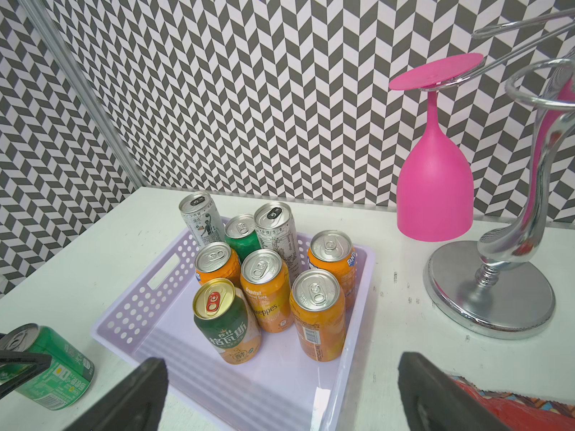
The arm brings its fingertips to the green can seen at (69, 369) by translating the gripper 27.4 cm to the left, 22.2 cm down and 14.6 cm forward.
